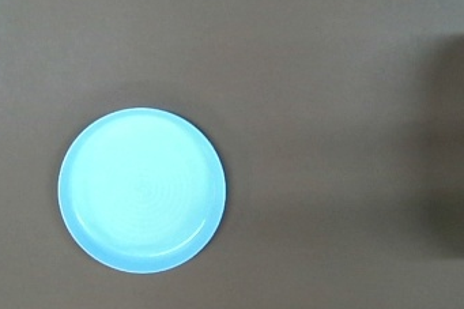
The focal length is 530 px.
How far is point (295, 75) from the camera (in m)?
0.589
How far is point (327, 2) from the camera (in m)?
0.580
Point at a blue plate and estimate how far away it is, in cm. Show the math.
Position in the image: (143, 180)
Endpoints: (59, 190), (225, 190)
Size in the image = 225 - 59 = 166 px
Actual size ~ 18.5 cm
Depth = focal length * actual size / size in the image = 530 * 18.5 / 166 = 59.1 cm
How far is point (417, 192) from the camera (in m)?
0.602
